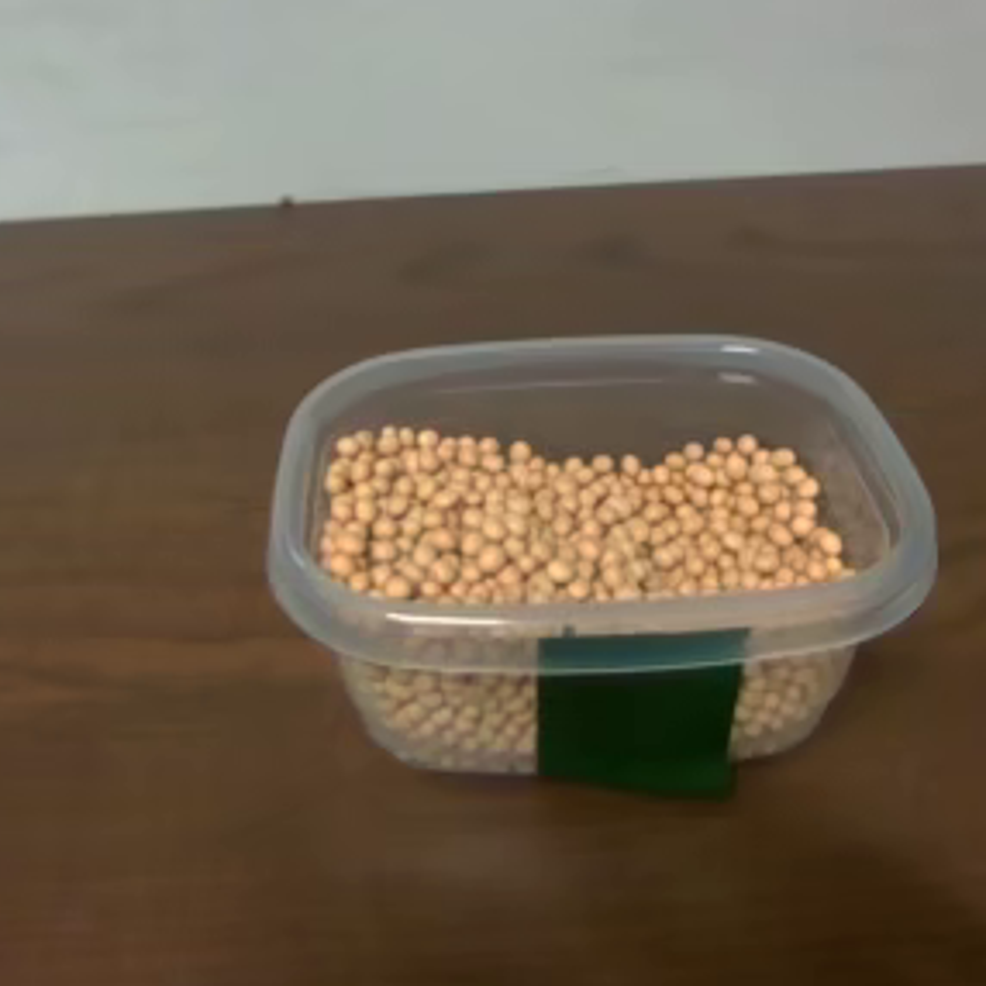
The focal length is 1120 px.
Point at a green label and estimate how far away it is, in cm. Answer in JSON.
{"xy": [639, 711], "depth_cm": 26.2}
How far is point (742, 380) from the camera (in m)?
0.326
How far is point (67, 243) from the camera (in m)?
0.594
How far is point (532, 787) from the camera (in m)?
0.290
